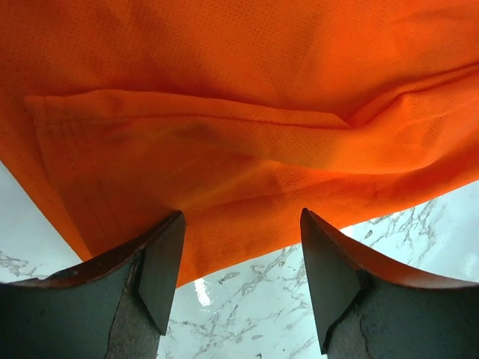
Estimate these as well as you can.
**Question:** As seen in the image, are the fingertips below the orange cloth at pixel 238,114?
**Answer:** Yes

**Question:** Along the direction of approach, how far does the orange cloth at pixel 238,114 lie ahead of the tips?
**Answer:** 0.6in

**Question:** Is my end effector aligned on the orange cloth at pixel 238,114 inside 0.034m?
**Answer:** No

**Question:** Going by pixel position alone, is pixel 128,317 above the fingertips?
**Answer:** No

